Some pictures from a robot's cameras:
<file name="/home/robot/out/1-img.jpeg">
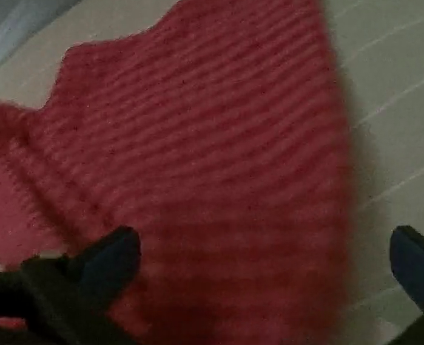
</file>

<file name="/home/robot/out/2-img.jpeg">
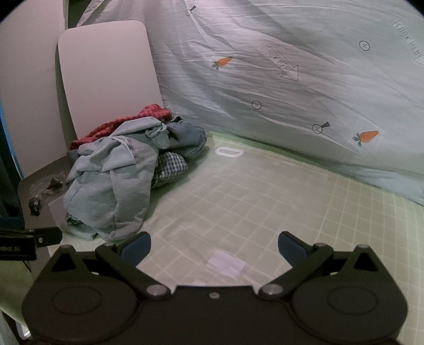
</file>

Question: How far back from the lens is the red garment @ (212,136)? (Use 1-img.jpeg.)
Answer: 28.8 centimetres

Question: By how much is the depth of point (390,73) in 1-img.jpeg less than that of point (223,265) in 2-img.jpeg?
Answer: 7.0 centimetres

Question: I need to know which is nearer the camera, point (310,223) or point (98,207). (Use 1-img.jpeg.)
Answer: point (310,223)

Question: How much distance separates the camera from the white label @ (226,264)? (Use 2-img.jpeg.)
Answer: 31.0 centimetres

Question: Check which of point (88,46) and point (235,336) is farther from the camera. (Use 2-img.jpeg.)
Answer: point (88,46)

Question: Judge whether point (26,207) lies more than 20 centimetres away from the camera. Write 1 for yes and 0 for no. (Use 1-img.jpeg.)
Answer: 1

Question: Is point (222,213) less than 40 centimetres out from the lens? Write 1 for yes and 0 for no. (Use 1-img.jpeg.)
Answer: 1

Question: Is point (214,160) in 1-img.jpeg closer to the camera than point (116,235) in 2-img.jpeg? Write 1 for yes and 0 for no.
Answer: 1

